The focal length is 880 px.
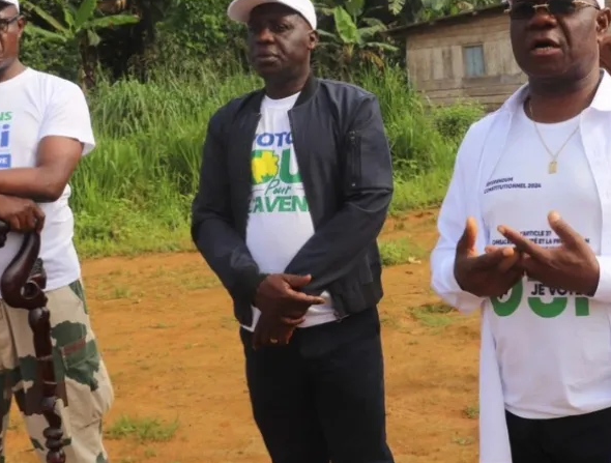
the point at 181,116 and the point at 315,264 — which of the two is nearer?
the point at 315,264

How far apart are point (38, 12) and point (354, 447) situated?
49.6 feet

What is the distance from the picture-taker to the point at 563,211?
6.27 ft

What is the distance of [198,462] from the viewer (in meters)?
4.37

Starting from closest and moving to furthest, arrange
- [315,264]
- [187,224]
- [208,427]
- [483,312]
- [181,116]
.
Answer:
1. [483,312]
2. [315,264]
3. [208,427]
4. [187,224]
5. [181,116]

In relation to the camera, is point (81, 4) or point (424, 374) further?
point (81, 4)

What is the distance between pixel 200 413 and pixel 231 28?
13.6m

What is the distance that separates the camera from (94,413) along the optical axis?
314 centimetres

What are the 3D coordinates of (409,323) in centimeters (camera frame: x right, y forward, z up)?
(77, 650, -68)

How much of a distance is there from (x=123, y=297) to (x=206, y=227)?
530 centimetres

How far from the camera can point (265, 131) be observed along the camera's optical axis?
2.88m

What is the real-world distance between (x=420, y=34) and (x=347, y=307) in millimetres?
17560

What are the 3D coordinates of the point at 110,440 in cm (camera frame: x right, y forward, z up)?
(-102, 473, -110)

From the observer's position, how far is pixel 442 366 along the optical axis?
5.49m

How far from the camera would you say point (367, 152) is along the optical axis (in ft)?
9.25

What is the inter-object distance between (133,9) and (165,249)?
38.5ft

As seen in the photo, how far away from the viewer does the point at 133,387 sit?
5560 mm

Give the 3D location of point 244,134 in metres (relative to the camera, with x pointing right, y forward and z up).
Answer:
(-0.20, 2.88, 0.32)

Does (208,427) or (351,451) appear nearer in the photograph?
(351,451)

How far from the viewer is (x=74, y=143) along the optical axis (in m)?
3.08

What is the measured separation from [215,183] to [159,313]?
15.0 ft

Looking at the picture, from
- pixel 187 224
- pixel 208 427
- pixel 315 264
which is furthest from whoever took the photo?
pixel 187 224

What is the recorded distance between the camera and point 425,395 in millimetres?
5012
